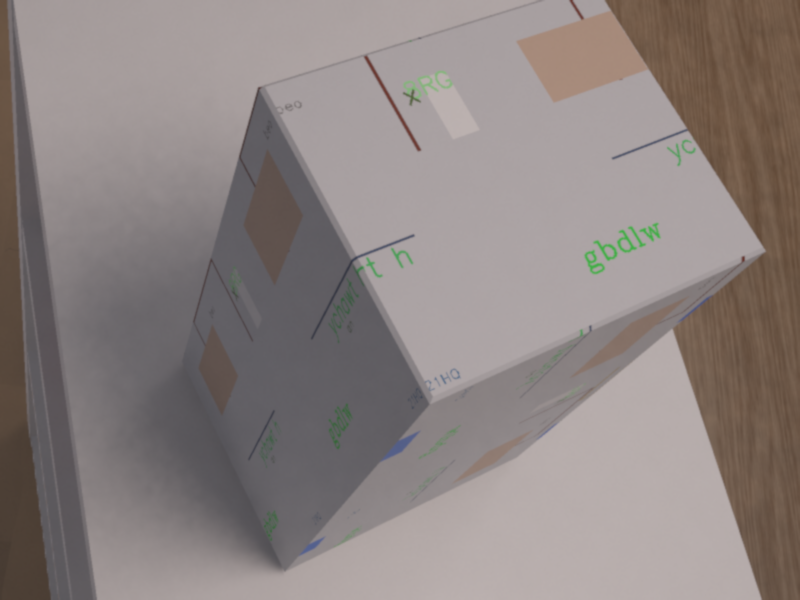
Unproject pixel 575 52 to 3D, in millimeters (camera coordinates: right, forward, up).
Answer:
(34, 232, 47)

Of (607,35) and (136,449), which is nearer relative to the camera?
(607,35)

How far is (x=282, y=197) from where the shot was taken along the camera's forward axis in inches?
8.65

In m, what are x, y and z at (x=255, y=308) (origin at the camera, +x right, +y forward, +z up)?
(-0.031, 0.257, -0.002)

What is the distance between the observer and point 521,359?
0.202m

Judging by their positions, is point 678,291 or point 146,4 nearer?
point 678,291

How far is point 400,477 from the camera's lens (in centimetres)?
25.9

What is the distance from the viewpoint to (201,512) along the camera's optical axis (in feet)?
1.038

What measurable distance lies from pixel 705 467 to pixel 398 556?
0.100m

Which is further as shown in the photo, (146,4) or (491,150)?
(146,4)

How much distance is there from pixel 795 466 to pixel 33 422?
61.32 inches

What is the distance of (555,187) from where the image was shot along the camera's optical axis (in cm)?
21.8

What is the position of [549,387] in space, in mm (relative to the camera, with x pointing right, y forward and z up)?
(30, 247, -18)

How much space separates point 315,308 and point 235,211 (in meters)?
0.033

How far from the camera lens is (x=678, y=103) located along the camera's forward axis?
7.397ft

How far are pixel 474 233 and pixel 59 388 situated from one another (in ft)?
0.994

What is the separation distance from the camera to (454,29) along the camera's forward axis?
0.742 ft

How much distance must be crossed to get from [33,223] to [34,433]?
0.958 feet

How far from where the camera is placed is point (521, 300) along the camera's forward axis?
20.6cm

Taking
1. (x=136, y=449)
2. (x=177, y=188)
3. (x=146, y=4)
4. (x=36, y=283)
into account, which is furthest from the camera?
(x=36, y=283)

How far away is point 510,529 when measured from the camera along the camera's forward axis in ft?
1.104

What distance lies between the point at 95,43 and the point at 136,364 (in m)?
0.103

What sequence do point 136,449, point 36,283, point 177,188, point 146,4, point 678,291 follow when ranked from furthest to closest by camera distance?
1. point 36,283
2. point 146,4
3. point 177,188
4. point 136,449
5. point 678,291
